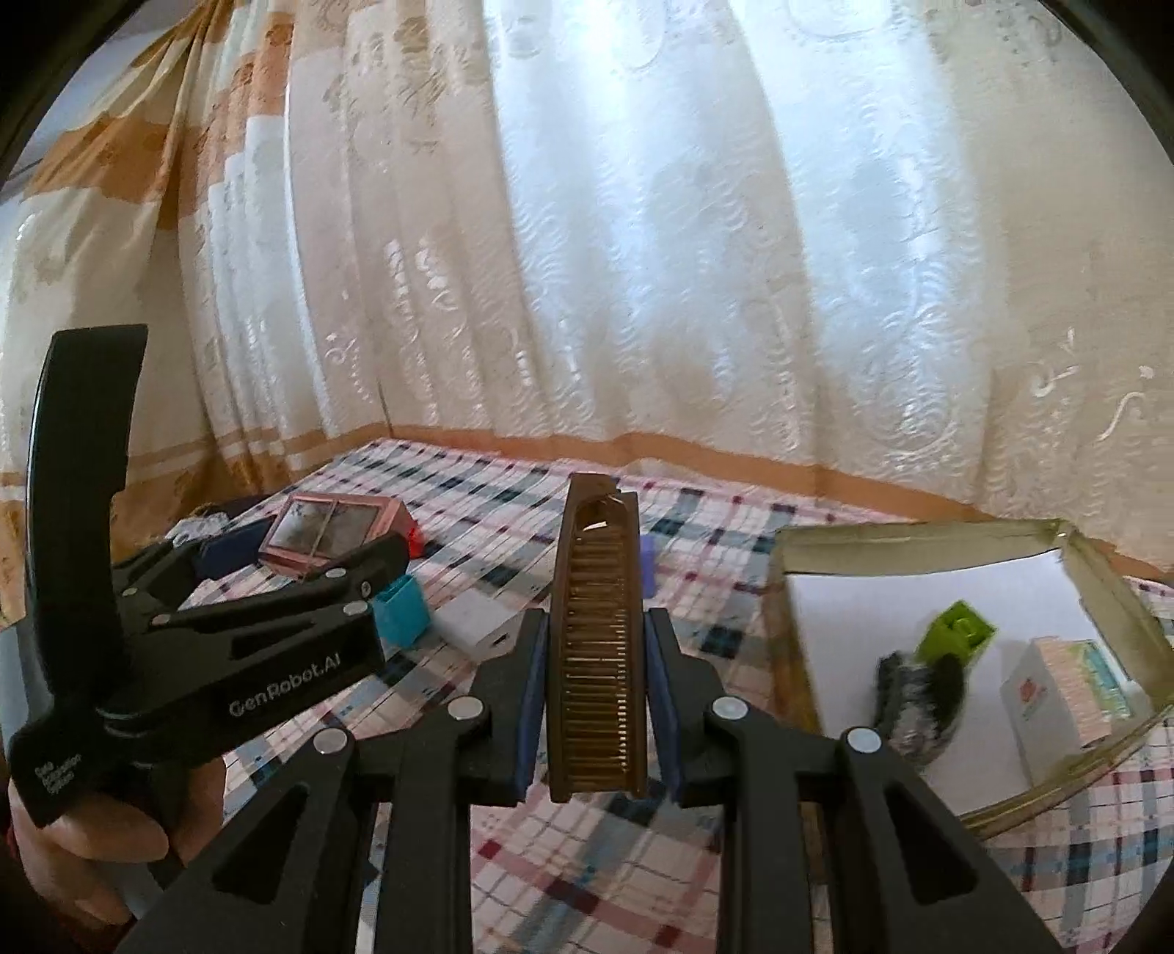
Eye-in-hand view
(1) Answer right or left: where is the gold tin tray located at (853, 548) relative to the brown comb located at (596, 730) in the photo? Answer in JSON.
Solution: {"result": "right"}
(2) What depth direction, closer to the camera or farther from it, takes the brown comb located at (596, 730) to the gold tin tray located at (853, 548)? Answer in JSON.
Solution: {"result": "farther"}
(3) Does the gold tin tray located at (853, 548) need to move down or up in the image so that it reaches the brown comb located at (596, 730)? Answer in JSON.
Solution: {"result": "down"}
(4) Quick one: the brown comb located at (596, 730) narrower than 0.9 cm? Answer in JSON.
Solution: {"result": false}
